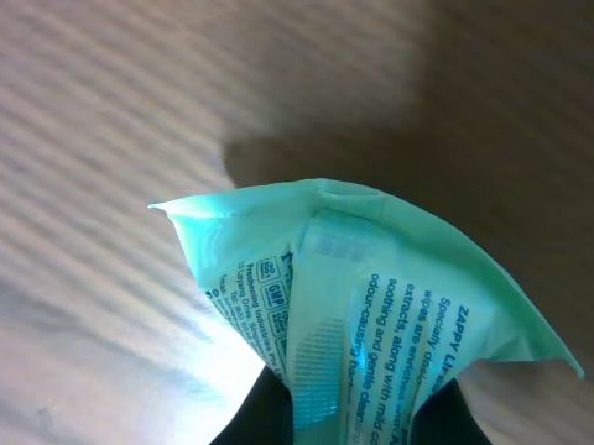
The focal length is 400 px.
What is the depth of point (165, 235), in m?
0.11
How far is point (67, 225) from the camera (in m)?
0.11
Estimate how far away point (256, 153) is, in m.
0.10
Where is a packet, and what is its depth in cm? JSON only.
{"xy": [358, 297], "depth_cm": 7.3}
